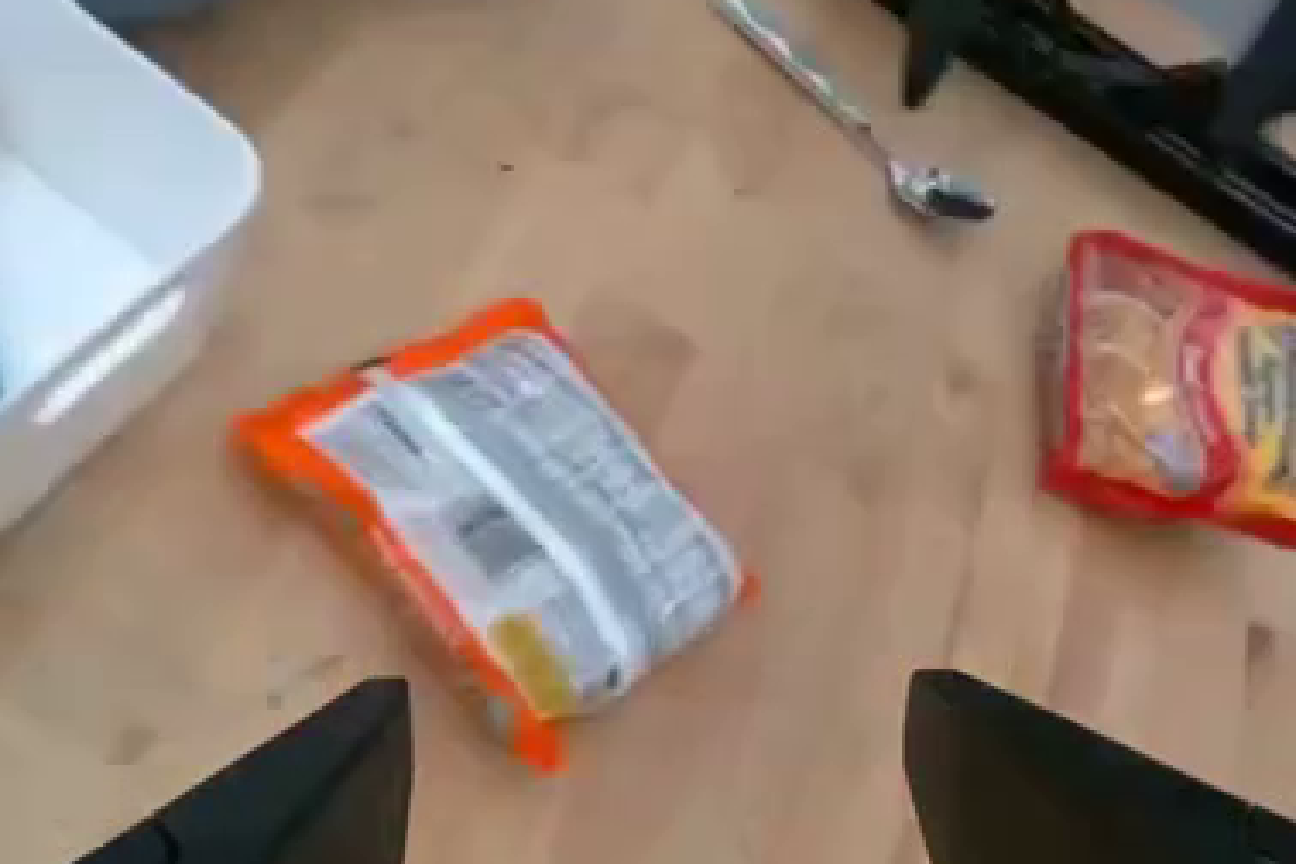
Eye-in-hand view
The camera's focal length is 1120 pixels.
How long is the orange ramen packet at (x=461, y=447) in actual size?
138 millimetres

